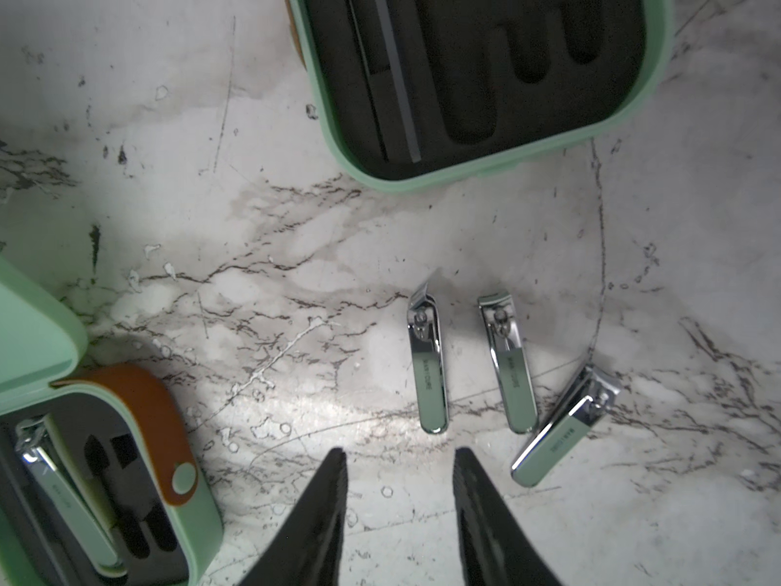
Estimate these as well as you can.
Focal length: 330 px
Before approaching the mint-green case located at (14,336), how far must I move horizontally and vertically to be lined up? Left by 152 millimetres, then up by 14 millimetres
How far forward along the gripper's axis does the small silvery nail clipper located at (590,395) sit relative to the gripper's fingertips? 30 millimetres
Distance from the jaw tips to the mint-green case located at (14,336) along the approach axis? 42 millimetres
For the next grasp on the small silvery nail clipper located at (590,395), shift left or shift right? Right
